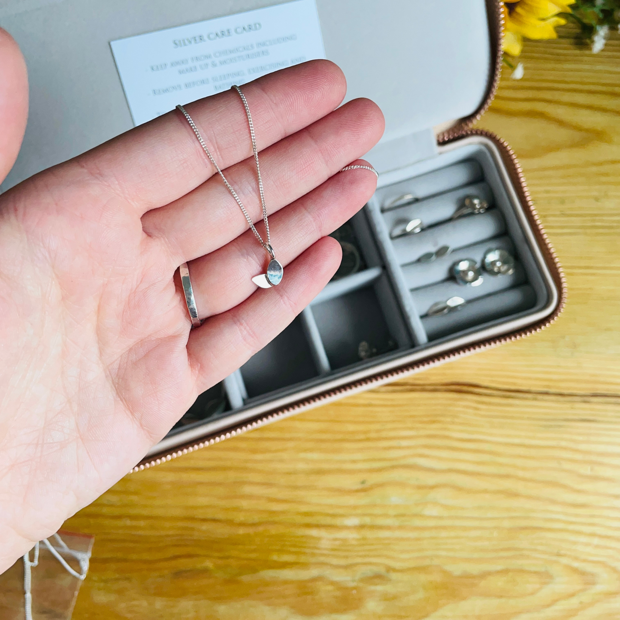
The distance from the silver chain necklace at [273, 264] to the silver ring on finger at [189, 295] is 1 inch.
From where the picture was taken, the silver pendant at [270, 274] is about 9 inches away.
